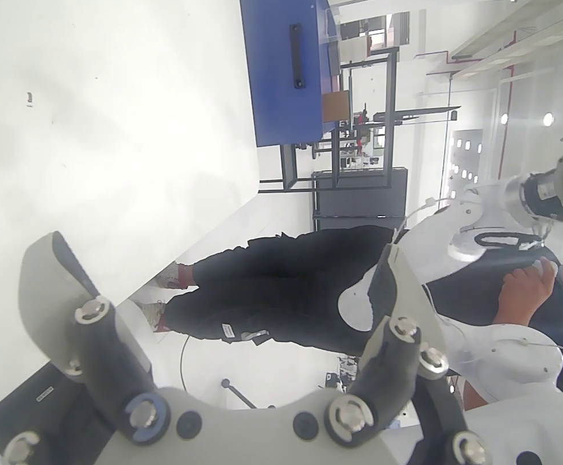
Q1. please estimate depth for pixel x=290, y=91
(Unit: cm) No need to be exact. Leave out the unit.
A1. 69

Q2. Depth-wise, how much farther is pixel x=187, y=152 than pixel x=39, y=207 (cm)? No need to be exact. Leave out the unit.
A2. 20

Q3. Which would the camera see as farther away: pixel x=444, y=93 or pixel x=340, y=201?
A3. pixel x=444, y=93

Q4. Estimate how far from the lens pixel x=535, y=86 is. (Unit: cm) No need to be exact. Leave out the unit.
A4. 530

Q5. Where along the depth axis is pixel x=38, y=360, counting from the camera (cm)? No need to be exact. Leave out the unit.
A5. 20

